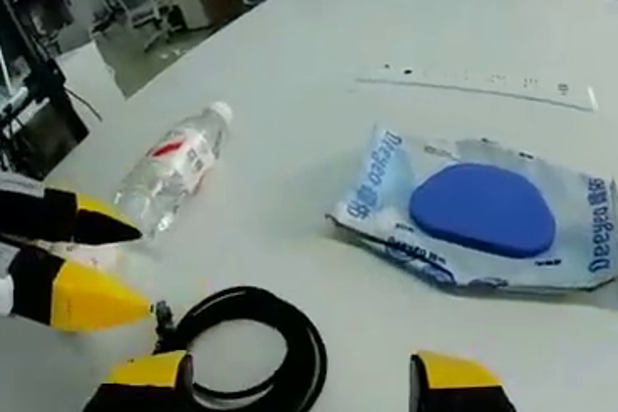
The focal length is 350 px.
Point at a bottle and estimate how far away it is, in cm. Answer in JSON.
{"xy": [171, 168], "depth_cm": 30.7}
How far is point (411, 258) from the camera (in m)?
0.220
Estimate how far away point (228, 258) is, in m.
0.274
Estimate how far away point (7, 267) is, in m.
0.109
